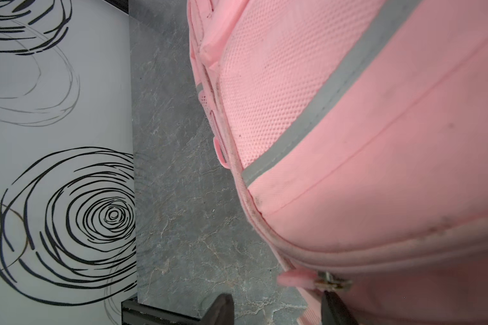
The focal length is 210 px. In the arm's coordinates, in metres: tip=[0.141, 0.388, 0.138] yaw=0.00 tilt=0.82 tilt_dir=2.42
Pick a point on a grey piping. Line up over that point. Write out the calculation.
Grey piping: at (402, 2)
Going straight down, the gripper lands at: (362, 243)
Offset right in the image ≈ 0.052 m
Offset up in the image ≈ 0.099 m
Image right, in the arm's axes = (cos(yaw), sin(yaw)) = (cos(0.00), sin(0.00)) = (1.000, 0.000)
Image up, in the arm's axes = (-sin(yaw), cos(yaw)) = (0.000, 1.000)
Move = offset right × image right + offset up × image up = 0.052 × (1.000, 0.000) + 0.099 × (0.000, 1.000) = (0.052, 0.099) m
Goal = tip + move = (0.141, 0.388) + (0.052, 0.099) = (0.193, 0.487) m
Distance to move = √(0.052² + 0.099²) = 0.112 m
Already lined up (within 0.02 m)? 0.112 ≥ 0.02, so no
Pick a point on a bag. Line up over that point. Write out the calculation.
Bag: at (397, 110)
Going straight down, the gripper lands at: (362, 243)
Offset right in the image ≈ 0.049 m
Offset up in the image ≈ 0.070 m
Image right, in the arm's axes = (cos(yaw), sin(yaw)) = (cos(0.00), sin(0.00)) = (1.000, 0.000)
Image up, in the arm's axes = (-sin(yaw), cos(yaw)) = (0.000, 1.000)
Move = offset right × image right + offset up × image up = 0.049 × (1.000, 0.000) + 0.070 × (0.000, 1.000) = (0.049, 0.070) m
Goal = tip + move = (0.141, 0.388) + (0.049, 0.070) = (0.190, 0.458) m
Distance to move = √(0.049² + 0.070²) = 0.085 m
Already lined up (within 0.02 m)? 0.085 ≥ 0.02, so no
